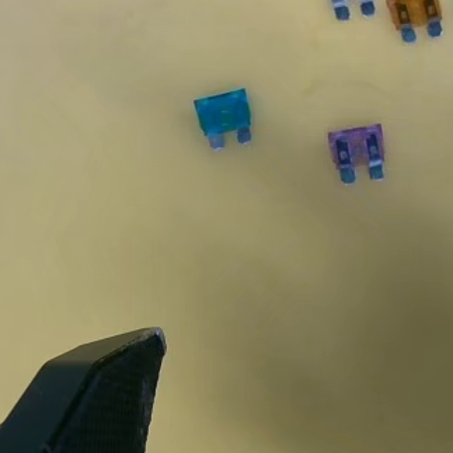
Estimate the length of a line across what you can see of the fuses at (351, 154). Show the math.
Actual size ≈ 1.7 cm
Edge pixels: (333, 156), (383, 151)
Size in pixels = √((383 − 333)² + (156 − 151)²) = 50 px
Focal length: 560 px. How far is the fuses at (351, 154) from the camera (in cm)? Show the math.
Depth = focal length × actual size / size in pixels = 560 × 1.7 / 50 = 19.0 cm
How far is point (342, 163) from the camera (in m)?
0.19
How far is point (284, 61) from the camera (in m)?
0.20
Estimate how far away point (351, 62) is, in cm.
20.1
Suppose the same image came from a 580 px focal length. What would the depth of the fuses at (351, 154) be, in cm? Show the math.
Depth = focal length × actual size / size in pixels = 580 × 1.7 / 50 = 19.7 cm
